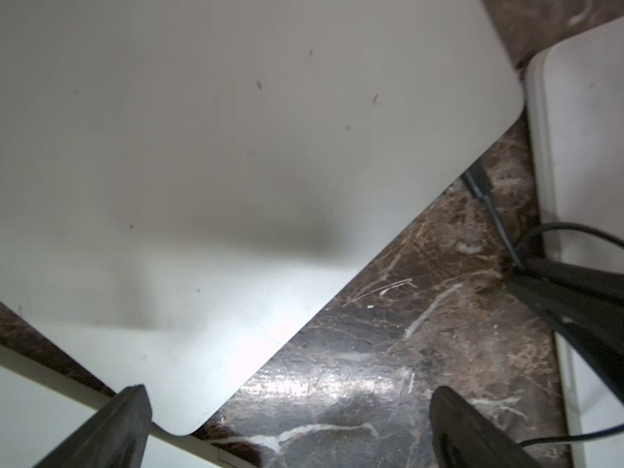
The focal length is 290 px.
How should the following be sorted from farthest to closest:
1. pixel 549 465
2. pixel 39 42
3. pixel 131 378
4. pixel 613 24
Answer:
pixel 549 465 → pixel 613 24 → pixel 131 378 → pixel 39 42

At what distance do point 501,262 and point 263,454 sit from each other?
16.4 cm

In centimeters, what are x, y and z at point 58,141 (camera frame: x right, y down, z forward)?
(-8.9, -3.0, 9.3)

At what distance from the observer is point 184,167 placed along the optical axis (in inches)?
4.14

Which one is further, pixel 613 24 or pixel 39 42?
pixel 613 24

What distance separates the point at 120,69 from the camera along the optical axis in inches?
3.73

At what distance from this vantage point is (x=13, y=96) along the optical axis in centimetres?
8.8

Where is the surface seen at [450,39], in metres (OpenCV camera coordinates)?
(0.056, -0.075, 0.125)

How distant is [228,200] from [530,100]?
146 millimetres

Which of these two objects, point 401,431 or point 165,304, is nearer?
point 165,304

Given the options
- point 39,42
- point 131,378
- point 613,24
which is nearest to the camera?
point 39,42

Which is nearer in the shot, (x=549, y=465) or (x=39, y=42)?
(x=39, y=42)

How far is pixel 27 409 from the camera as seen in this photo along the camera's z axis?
10.4cm

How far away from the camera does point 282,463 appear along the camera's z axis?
0.16m

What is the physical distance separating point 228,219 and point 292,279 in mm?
37

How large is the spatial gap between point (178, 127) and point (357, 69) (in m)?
0.07

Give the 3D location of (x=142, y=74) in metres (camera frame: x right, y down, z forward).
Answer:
(-0.060, -0.053, 0.097)

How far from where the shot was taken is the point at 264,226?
0.385ft

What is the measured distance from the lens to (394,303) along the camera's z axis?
15.7 centimetres

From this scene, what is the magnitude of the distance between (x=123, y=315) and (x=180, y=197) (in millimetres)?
50

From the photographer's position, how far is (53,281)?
100mm

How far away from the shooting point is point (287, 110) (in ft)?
0.37

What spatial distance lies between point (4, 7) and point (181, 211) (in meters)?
0.08
